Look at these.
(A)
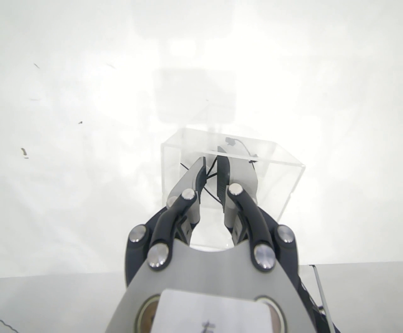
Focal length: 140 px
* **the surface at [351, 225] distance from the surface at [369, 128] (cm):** 12
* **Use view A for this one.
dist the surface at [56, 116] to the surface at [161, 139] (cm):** 9
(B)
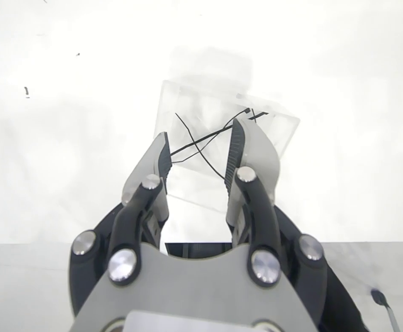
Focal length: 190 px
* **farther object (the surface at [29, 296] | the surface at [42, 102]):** surface at [29, 296]
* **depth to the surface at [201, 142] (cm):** 19
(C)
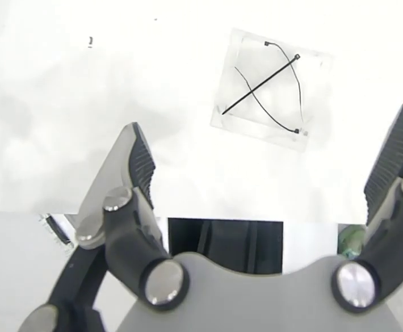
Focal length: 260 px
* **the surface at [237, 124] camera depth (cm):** 28
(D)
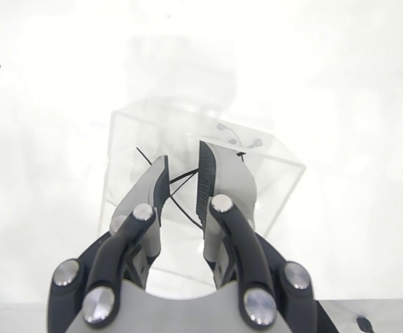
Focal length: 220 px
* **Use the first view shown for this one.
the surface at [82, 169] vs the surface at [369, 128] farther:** surface at [82, 169]
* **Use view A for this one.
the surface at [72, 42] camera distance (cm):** 10
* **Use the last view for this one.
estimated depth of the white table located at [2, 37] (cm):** 12
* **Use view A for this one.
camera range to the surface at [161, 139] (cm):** 13
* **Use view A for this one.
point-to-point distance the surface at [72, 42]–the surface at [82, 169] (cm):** 11
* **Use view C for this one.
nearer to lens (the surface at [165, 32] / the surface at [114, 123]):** surface at [165, 32]
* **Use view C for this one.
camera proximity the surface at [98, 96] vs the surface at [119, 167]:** surface at [119, 167]
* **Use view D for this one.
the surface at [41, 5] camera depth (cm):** 11
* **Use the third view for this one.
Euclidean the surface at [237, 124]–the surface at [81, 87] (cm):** 18
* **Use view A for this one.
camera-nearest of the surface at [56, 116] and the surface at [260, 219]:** surface at [260, 219]
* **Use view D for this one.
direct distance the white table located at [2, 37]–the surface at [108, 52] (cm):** 7
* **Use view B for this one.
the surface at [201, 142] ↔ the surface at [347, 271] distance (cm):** 140
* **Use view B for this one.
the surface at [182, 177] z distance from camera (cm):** 21
